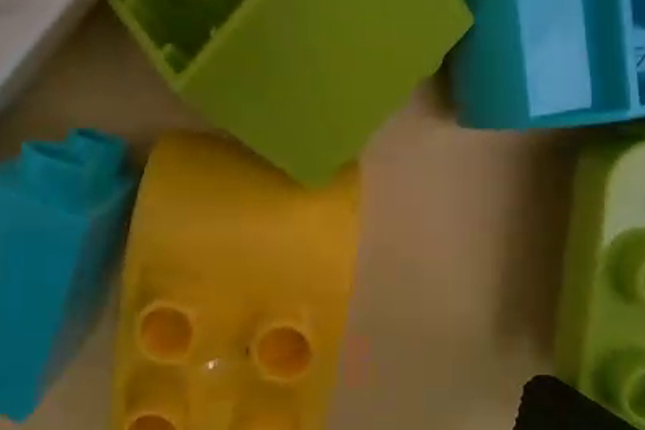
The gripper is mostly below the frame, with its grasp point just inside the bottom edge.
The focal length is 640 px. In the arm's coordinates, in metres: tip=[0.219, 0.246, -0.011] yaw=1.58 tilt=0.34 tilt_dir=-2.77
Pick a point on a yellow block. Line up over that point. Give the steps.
Yellow block: pixel (230, 310)
Spot straight below the gripper: (258, 416)
Error right in the image: about -0.004 m
Error up in the image: about 0.018 m
Image right, in the arm's axes = (cos(yaw), sin(yaw)) = (cos(1.58), sin(1.58)) = (-0.009, 1.000)
Image up, in the arm's axes = (-sin(yaw), cos(yaw)) = (-1.000, -0.009)
Move = error right * image right + error up * image up = -0.004 * (-0.009, 1.000) + 0.018 * (-1.000, -0.009) = (-0.018, -0.004) m
Goal = tip + move = (0.219, 0.246) + (-0.018, -0.004) = (0.201, 0.242) m
Length of the move = sqrt((-0.018)^2 + (-0.004)^2) = 0.018 m
Lined up before the move (within 0.02 m)? 0.018 < 0.02, so yes
